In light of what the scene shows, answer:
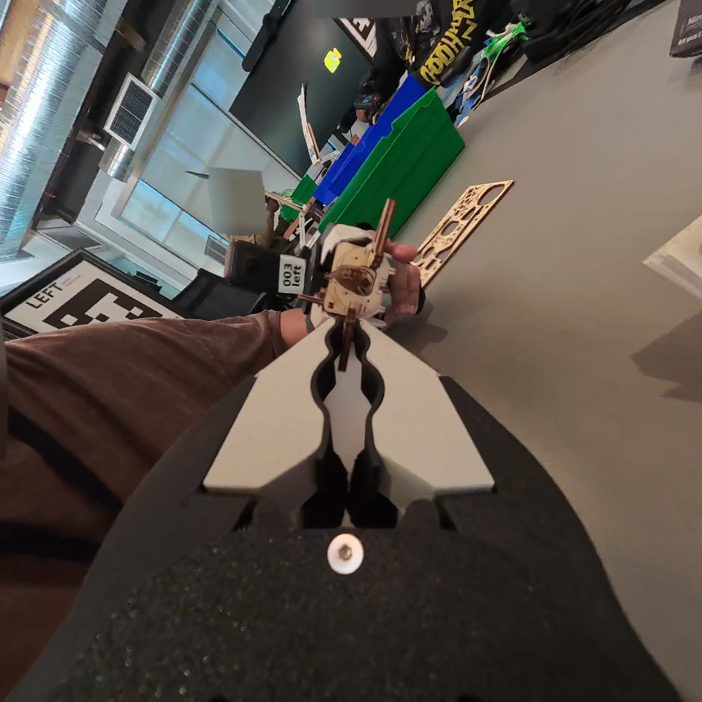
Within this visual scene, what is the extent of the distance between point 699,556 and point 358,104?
1518mm

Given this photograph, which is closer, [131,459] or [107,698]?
[107,698]

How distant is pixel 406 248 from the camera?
0.721ft

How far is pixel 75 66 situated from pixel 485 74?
356.9 cm

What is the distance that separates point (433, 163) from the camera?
0.511 metres

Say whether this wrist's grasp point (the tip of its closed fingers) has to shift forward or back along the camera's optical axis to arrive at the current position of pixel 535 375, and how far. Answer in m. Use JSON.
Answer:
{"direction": "forward", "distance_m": 0.037}

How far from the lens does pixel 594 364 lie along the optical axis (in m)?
0.165

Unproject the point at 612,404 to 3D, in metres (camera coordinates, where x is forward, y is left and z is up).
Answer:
(0.149, -0.132, -0.027)

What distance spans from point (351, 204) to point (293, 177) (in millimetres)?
4812

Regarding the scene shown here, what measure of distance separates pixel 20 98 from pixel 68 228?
212.5cm

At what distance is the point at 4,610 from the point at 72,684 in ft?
1.047

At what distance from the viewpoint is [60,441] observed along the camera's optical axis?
29.1cm

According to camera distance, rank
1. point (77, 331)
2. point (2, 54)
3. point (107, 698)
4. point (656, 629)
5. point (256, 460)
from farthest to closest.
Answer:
point (2, 54), point (77, 331), point (656, 629), point (256, 460), point (107, 698)

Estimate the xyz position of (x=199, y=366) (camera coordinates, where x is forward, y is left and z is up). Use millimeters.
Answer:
(423, 218, -22)

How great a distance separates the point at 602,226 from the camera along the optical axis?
0.688 feet

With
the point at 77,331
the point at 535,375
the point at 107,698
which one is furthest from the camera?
the point at 77,331

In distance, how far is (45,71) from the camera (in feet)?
7.518

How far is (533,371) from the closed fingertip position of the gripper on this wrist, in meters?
0.130

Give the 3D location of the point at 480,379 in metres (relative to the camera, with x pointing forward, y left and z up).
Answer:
(0.222, -0.097, -0.021)

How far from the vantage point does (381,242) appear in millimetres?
132

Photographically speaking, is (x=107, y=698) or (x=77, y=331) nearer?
(x=107, y=698)

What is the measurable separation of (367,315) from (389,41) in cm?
183.4

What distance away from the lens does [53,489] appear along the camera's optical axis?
27.1 cm

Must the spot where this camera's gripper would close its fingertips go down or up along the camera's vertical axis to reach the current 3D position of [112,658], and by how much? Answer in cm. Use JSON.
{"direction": "down", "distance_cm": 5.6}

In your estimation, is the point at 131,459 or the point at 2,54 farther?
the point at 2,54

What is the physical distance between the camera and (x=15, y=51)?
7.749ft

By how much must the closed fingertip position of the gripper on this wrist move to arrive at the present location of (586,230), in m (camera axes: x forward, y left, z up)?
(0.067, -0.176, 0.075)
